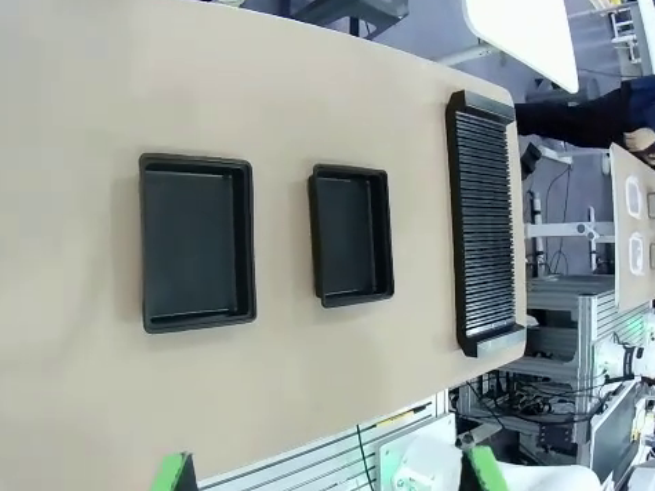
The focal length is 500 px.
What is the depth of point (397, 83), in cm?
75.2
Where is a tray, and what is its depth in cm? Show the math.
Position in the image: (197, 250)
Edge pixels: (195, 158), (199, 327)
Span in the image = sqrt((199 - 195)**2 + (327 - 158)**2) = 169 px
True span ~ 18.9 cm
Depth = focal length * true span / span in the image = 500 * 18.9 / 169 = 55.9 cm
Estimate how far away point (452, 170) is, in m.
0.845
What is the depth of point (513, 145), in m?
0.988
